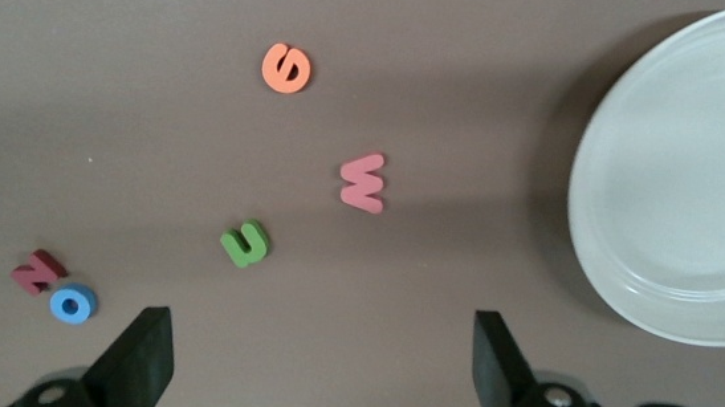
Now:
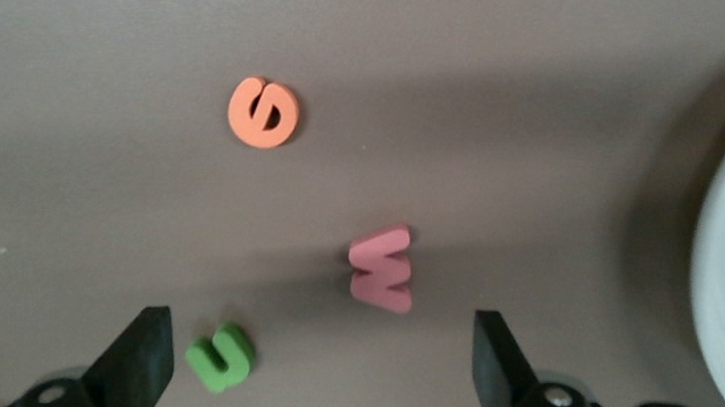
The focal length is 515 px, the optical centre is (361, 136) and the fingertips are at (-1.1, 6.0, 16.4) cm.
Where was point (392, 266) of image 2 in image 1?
[370, 180]
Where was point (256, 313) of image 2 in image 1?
[271, 210]
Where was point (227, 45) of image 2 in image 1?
[263, 19]
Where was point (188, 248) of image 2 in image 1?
[226, 163]
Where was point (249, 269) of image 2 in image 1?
[268, 181]
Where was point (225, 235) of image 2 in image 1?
[253, 155]
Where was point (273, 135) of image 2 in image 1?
[292, 85]
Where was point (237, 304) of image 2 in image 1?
[258, 204]
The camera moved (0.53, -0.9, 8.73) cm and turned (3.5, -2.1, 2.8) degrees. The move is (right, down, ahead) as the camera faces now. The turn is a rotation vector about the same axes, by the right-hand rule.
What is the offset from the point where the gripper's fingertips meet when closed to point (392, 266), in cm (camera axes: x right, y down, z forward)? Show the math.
Match in image 1: (370, 180)
Lens distortion: small
Corrected for the turn = (370, 180) rotated by (-3.5, 2.1, -2.8) degrees = (392, 211)
Disparity in y = 211 − 266 = -55 px
Pixels from centre = 211 − 136 = 75 px
Depth = (focal length × move down − pixels from centre × move ahead) / disparity = (515 × (-0.9) − 75 × 8.73) / (-55) = (-463.5 − 654.75) / (-55) = -1118.25 / (-55) = 20.3 cm
Right of the camera = (x − centre x) × depth / focal length = (392 − 361) × 20.3 / 515 = 1.2 cm
Down from the camera = (y − centre y) × depth / focal length = (266 − 136) × 20.3 / 515 = 5.1 cm
Offset = (right, down, depth) − fingertips = (1.2, 5.1, 20.3) − (-1.1, 6.0, 16.4) = (2.3, -0.9, 3.9) cm
If I closed now, would that point be between the fingertips? no
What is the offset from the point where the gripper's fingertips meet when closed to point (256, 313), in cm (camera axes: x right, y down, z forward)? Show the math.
Match in image 1: (271, 210)
Lens distortion: small
Corrected for the turn = (271, 210) rotated by (-3.5, 2.1, -2.8) degrees = (294, 246)
Disparity in y = 246 − 313 = -67 px
Pixels from centre = 246 − 136 = 110 px
Depth = (focal length × move down − pixels from centre × move ahead) / disparity = (515 × (-0.9) − 110 × 8.73) / (-67) = (-463.5 − 960.3) / (-67) = -1423.8 / (-67) = 21.3 cm
Right of the camera = (x − centre x) × depth / focal length = (256 − 361) × 21.3 / 515 = -4.3 cm
Down from the camera = (y − centre y) × depth / focal length = (313 − 136) × 21.3 / 515 = 7.3 cm
Offset = (right, down, depth) − fingertips = (-4.3, 7.3, 21.3) − (-1.1, 6.0, 16.4) = (-3.2, 1.3, 4.9) cm
If I closed now, would that point be between the fingertips? no
